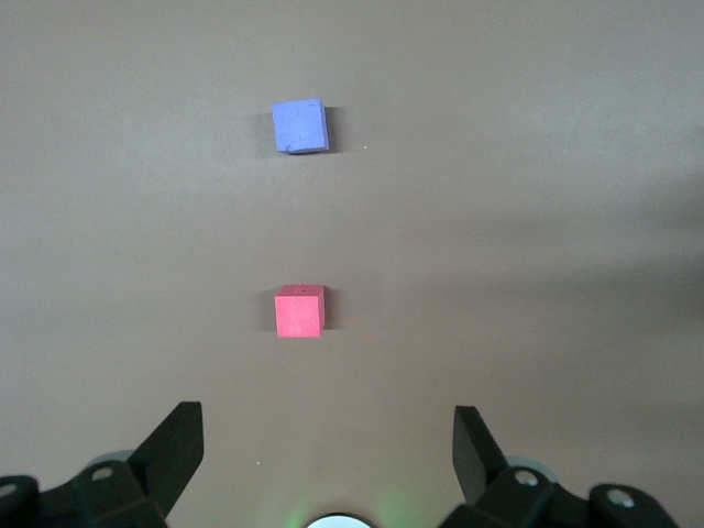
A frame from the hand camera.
depth reading for the spot at 470,242:
24.1 inches
real distance the spot at 507,165 to the spot at 516,94:
3.7 inches
camera depth of the spot at 152,240:
24.8 inches
camera range to the spot at 516,94:
22.3 inches
the spot at 398,275 camera distance:
24.6 inches
camera depth of the spot at 507,165:
23.1 inches
